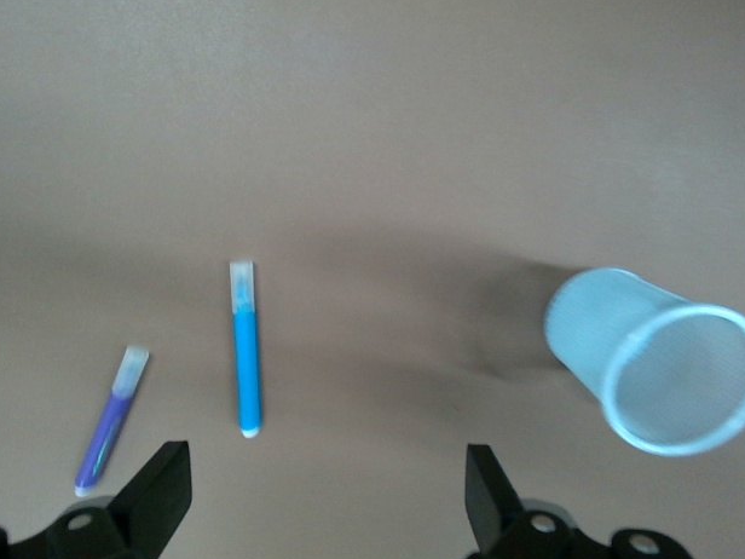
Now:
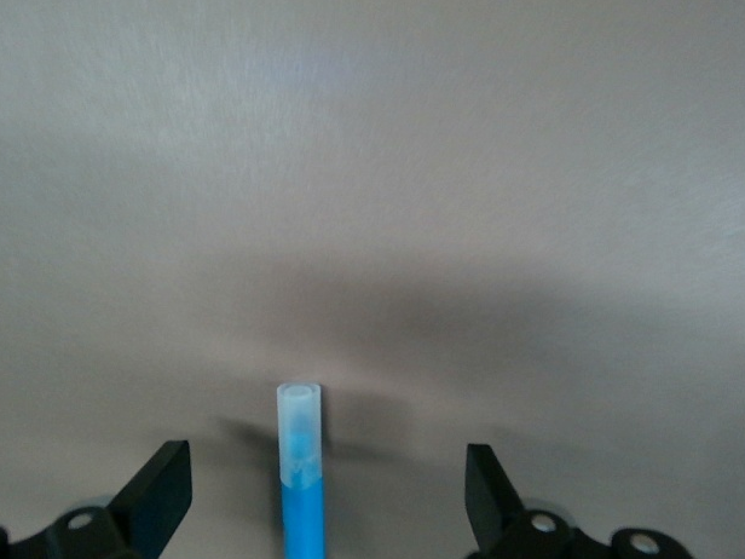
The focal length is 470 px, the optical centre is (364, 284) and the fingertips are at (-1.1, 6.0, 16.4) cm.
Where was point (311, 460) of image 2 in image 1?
[248, 300]
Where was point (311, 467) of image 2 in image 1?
[248, 304]
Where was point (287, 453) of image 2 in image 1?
[235, 296]
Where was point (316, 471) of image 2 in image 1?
[250, 306]
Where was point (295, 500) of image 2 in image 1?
[239, 321]
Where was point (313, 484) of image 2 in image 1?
[249, 313]
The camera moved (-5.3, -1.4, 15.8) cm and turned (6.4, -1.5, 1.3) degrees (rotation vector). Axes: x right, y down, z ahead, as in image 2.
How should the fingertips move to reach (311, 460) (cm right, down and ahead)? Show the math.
Same point in image 1: (248, 300)
Lens distortion: small
With the camera's turn undone = (248, 300) rotated by (-6.4, 1.5, -1.3) degrees = (261, 355)
Shift in y = 355 − 460 = -105 px
Pixels from centre = 355 − 284 = 71 px
Depth = (focal length × move down − pixels from centre × move ahead) ÷ shift = (470 × (-1.4) − 71 × 15.8) ÷ (-105) = (-658 − 1121.8) ÷ (-105) = -1779.8 ÷ (-105) = 17.0 cm
Right of the camera = (x − centre x) × depth ÷ focal length = (311 − 364) × 17.0 ÷ 470 = -1.9 cm
Down from the camera = (y − centre y) × depth ÷ focal length = (460 − 284) × 17.0 ÷ 470 = 6.4 cm
Offset = (right, down, depth) − fingertips = (-1.9, 6.4, 17.0) − (-1.1, 6.0, 16.4) = (-0.8, 0.4, 0.6) cm
Between the fingers? maybe
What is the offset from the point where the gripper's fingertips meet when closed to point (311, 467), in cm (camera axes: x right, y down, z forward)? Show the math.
Same point in image 1: (248, 304)
Lens distortion: small
With the camera's turn undone = (248, 304) rotated by (-6.4, 1.5, -1.3) degrees = (261, 359)
Shift in y = 359 − 467 = -108 px
Pixels from centre = 359 − 284 = 75 px
Depth = (focal length × move down − pixels from centre × move ahead) ÷ shift = (470 × (-1.4) − 75 × 15.8) ÷ (-108) = (-658 − 1185) ÷ (-108) = -1843 ÷ (-108) = 17.1 cm
Right of the camera = (x − centre x) × depth ÷ focal length = (311 − 364) × 17.1 ÷ 470 = -1.9 cm
Down from the camera = (y − centre y) × depth ÷ focal length = (467 − 284) × 17.1 ÷ 470 = 6.7 cm
Offset = (right, down, depth) − fingertips = (-1.9, 6.7, 17.1) − (-1.1, 6.0, 16.4) = (-0.8, 0.7, 0.7) cm
Between the fingers? maybe
